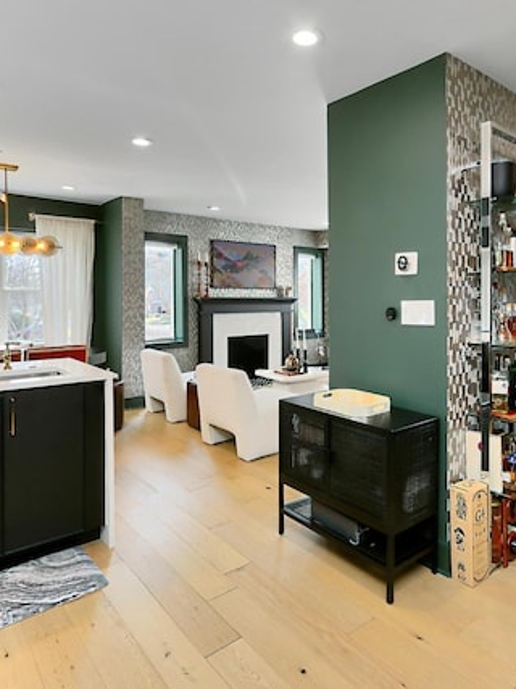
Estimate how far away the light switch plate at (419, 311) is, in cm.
269.7
